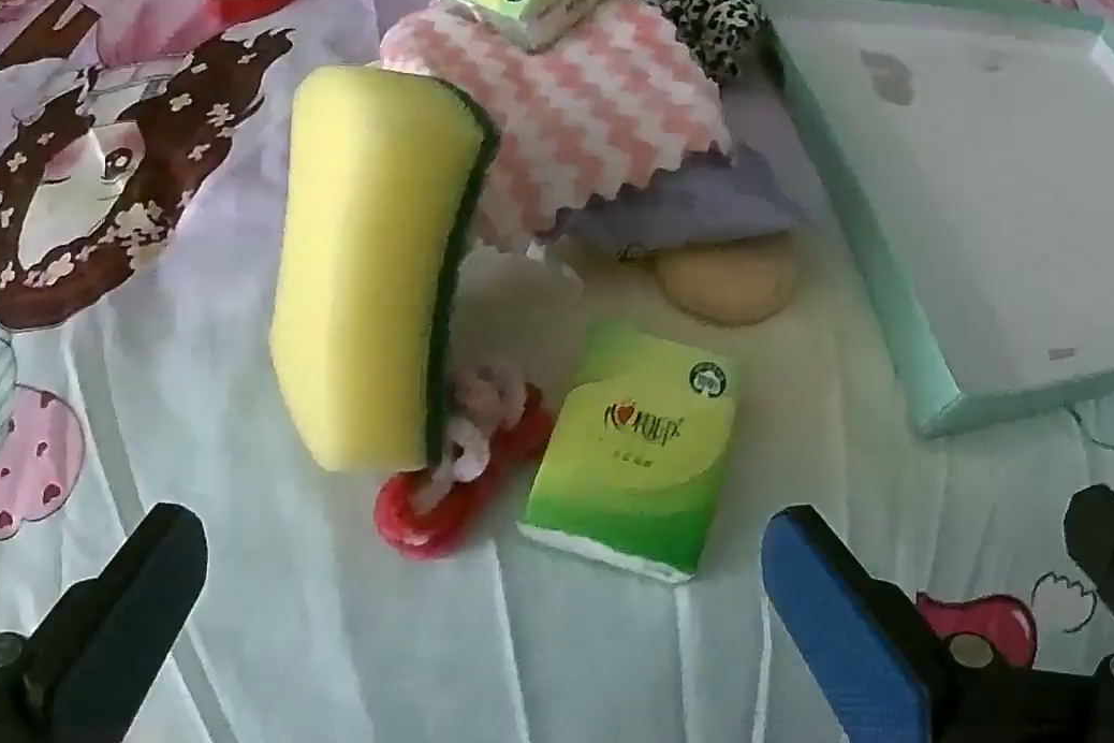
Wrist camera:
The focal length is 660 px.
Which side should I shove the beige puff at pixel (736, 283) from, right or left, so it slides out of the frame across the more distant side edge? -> Right
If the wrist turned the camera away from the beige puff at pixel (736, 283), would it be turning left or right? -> Left
